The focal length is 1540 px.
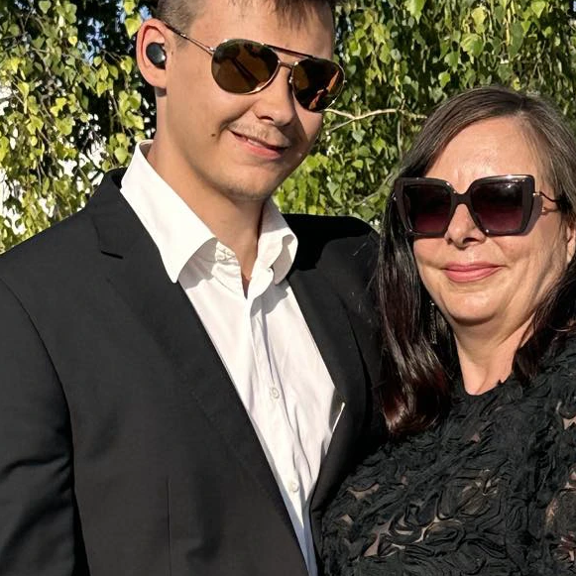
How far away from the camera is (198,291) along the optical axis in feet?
7.56

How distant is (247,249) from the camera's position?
2.38 metres

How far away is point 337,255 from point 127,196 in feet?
1.49

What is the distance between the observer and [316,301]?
2.49 m

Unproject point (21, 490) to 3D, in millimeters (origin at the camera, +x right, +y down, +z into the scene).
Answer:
(-342, 260, 1962)

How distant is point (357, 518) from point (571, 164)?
619 millimetres

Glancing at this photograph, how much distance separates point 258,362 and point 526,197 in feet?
1.52

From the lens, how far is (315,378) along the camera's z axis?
2.39m

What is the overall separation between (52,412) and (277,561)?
0.38m

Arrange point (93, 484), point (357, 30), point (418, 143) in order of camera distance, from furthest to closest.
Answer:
1. point (357, 30)
2. point (418, 143)
3. point (93, 484)

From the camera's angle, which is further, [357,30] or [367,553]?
[357,30]

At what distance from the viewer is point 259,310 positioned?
2378mm

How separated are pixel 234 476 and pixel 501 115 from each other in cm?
70

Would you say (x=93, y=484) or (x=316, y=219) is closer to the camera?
(x=93, y=484)

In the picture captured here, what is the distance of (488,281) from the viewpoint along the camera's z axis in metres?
2.30

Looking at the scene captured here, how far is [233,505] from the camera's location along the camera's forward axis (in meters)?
2.11

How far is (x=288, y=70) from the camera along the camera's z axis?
2284mm

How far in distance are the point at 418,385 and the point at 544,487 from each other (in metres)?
0.41

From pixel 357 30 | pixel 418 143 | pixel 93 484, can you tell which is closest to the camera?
pixel 93 484

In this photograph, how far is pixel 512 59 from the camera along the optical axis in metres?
5.26

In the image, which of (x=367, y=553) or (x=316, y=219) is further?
(x=316, y=219)

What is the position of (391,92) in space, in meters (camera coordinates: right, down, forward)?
(0.39, -0.73, 5.77)

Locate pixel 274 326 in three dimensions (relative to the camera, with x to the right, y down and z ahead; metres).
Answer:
(-0.02, 0.06, 2.40)
